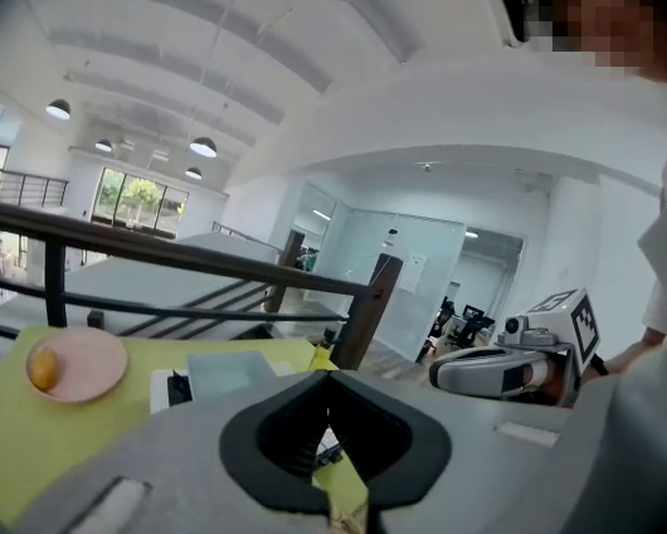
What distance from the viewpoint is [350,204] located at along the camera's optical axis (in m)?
4.315

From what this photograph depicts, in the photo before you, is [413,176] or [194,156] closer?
[413,176]

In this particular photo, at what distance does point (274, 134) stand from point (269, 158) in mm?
821

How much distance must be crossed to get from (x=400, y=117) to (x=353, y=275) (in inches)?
115.68

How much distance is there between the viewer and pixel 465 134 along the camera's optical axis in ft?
3.529

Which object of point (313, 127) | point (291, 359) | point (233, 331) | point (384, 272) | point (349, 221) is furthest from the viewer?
point (349, 221)

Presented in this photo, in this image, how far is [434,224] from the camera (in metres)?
3.115

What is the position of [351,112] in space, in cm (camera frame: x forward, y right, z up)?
(202.1, 24.2, 191.1)

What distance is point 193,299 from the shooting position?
1.656 m

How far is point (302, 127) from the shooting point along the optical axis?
9.286 ft

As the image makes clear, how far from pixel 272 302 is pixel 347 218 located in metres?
2.841

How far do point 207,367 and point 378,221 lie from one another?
3.955m

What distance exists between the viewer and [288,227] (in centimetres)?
344.6

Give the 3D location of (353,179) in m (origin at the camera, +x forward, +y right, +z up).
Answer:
(3.783, 0.411, 1.816)

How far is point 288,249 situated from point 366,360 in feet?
5.869

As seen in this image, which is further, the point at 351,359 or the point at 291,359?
the point at 351,359

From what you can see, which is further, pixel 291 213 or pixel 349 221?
pixel 349 221

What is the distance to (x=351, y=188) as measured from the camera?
13.558 ft

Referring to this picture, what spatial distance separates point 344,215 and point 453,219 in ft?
7.607

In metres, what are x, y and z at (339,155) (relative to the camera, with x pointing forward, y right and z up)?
(1.964, 0.071, 1.236)

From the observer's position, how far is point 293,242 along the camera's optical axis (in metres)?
2.357

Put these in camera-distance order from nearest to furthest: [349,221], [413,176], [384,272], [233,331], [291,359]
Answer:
[291,359] → [384,272] → [233,331] → [413,176] → [349,221]

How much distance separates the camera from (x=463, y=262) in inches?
211.38
